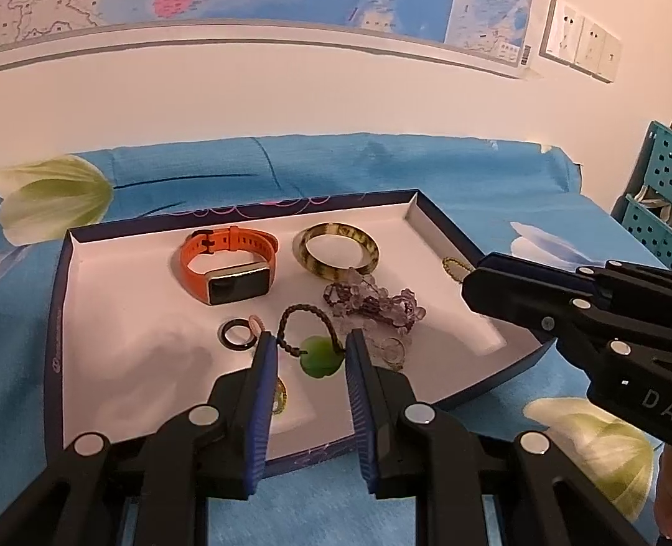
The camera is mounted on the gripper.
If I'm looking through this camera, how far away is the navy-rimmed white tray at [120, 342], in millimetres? Around 201 mm.
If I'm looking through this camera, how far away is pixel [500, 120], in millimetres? Around 459 mm.
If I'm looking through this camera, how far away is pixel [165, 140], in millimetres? Around 305 mm.
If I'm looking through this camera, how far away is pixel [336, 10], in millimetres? Around 287 mm.
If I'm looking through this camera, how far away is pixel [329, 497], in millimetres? Around 164 mm.
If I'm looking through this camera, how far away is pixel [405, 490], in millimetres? Around 71 mm.
